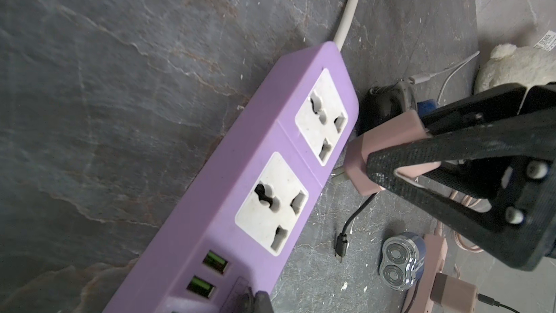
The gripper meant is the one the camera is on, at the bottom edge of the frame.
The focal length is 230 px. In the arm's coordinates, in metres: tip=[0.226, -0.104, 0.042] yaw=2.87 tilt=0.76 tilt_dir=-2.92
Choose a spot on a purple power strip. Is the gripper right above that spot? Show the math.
Purple power strip: pixel (199, 229)
Where the gripper would land: (213, 274)
Offset right in the image ≈ -0.020 m
Offset up in the image ≈ 0.036 m
Image right, in the arm's axes = (cos(yaw), sin(yaw)) = (cos(2.87), sin(2.87)) = (-0.963, 0.268)
Image up, in the arm's axes = (-sin(yaw), cos(yaw)) = (-0.268, -0.963)
Move = offset right × image right + offset up × image up = -0.020 × (-0.963, 0.268) + 0.036 × (-0.268, -0.963) = (0.010, -0.040) m
Goal = tip + move = (0.226, -0.104) + (0.010, -0.040) = (0.236, -0.144) m
Distance to move = √(0.010² + (-0.040)²) = 0.041 m
Lined up (within 0.02 m)? 0.041 ≥ 0.02, so no
